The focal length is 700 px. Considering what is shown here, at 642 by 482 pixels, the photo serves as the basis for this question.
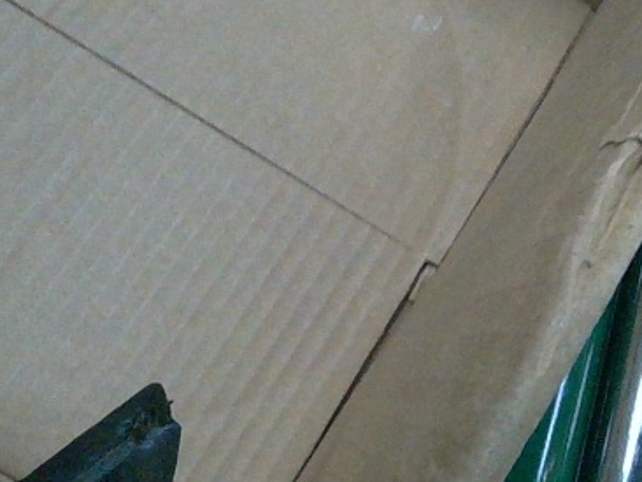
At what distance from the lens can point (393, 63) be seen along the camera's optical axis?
0.305 metres

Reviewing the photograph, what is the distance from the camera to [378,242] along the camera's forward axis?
28.4cm

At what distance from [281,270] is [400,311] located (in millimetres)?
50

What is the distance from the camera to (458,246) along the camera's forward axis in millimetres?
235

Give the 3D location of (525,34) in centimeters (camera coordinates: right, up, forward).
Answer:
(9.2, 9.4, 31.1)

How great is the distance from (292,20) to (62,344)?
0.528 feet

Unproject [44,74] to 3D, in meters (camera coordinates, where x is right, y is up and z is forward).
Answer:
(-0.110, 0.067, 0.297)

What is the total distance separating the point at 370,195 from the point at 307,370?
0.247 ft

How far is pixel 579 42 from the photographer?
28.6 cm

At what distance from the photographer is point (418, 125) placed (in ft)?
0.978

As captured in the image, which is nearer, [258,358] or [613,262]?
[613,262]

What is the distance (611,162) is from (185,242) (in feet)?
0.675

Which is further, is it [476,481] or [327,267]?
[327,267]

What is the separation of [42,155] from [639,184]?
24.6cm

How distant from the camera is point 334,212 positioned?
0.287 meters

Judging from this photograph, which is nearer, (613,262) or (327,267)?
(613,262)

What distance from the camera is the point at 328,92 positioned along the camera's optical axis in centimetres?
30.0

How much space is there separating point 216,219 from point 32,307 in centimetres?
7.4

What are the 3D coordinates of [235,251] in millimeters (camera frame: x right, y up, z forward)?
(-33, -4, 281)

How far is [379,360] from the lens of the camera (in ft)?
0.828

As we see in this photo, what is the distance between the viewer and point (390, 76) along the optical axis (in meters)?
0.303
